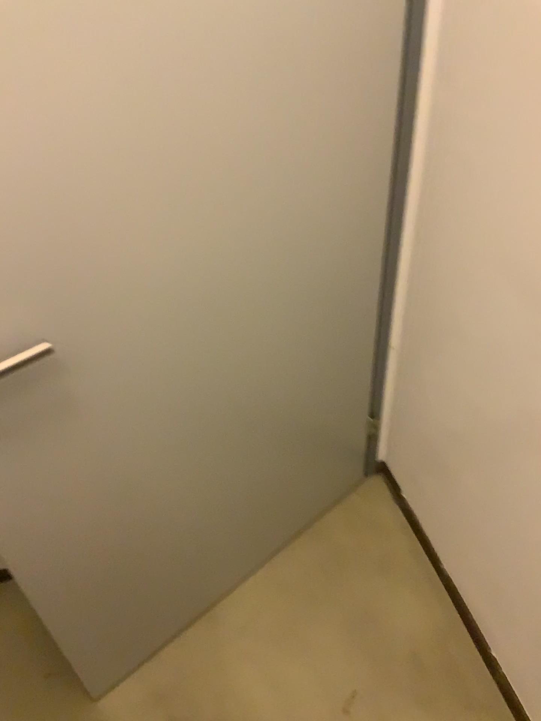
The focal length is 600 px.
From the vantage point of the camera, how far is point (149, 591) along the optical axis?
52.3 inches

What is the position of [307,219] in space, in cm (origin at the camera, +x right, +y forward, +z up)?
(7, 109, 24)

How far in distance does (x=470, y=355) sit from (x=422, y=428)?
36 cm

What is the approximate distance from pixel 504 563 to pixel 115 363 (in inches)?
34.4

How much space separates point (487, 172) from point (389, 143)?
0.77ft

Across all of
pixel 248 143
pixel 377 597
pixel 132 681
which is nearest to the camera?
pixel 248 143

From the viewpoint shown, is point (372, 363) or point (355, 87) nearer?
point (355, 87)

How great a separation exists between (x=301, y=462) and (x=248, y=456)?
226 mm

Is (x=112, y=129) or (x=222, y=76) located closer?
(x=112, y=129)

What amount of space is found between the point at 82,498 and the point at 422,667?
0.92 m

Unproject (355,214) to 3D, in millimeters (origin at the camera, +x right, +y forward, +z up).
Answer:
(168, 1179, 271)

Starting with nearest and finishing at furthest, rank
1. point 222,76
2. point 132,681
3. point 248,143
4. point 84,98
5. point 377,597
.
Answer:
point 84,98, point 222,76, point 248,143, point 132,681, point 377,597

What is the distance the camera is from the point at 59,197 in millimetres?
751

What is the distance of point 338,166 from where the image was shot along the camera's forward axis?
1.09 m

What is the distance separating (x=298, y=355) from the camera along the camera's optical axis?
1.29m

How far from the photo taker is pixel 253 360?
3.89 ft

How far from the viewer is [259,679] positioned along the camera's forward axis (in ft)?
4.61

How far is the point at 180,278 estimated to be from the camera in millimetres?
958

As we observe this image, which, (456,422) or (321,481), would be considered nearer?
(456,422)

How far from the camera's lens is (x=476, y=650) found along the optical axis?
1.41 m

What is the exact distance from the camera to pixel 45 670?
1.46m

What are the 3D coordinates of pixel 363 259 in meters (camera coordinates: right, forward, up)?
(0.20, 1.27, 0.20)

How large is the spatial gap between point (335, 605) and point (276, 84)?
124cm
